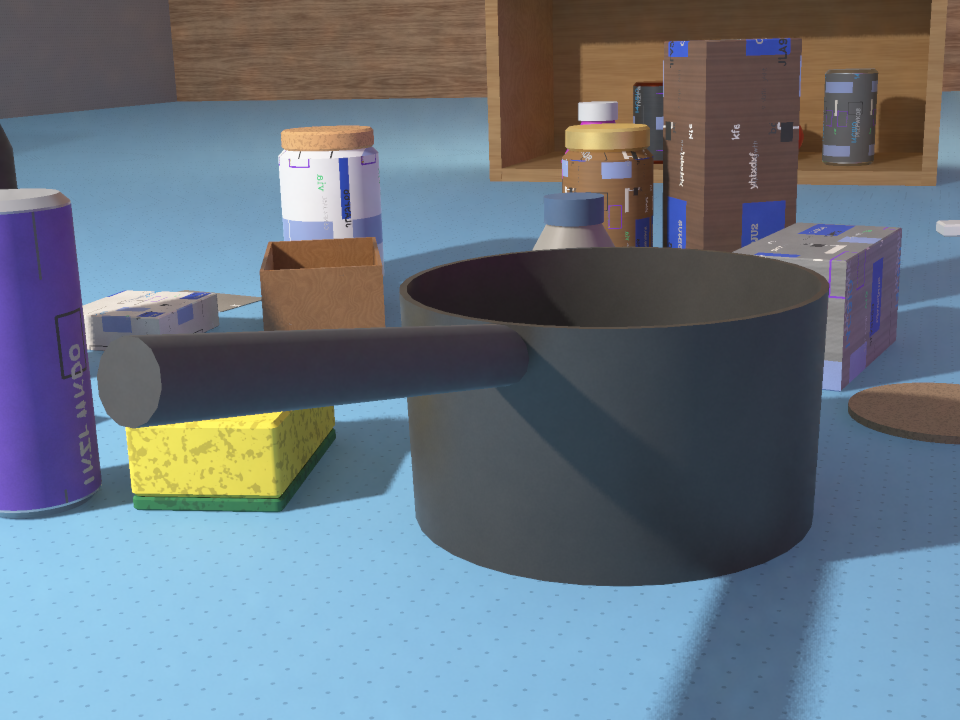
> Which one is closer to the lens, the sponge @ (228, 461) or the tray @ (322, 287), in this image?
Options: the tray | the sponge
the sponge
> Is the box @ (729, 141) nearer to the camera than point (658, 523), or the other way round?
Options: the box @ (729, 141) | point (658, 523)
point (658, 523)
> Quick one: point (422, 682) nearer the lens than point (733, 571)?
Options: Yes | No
Yes
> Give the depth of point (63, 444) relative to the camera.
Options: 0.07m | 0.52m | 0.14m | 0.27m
0.52m
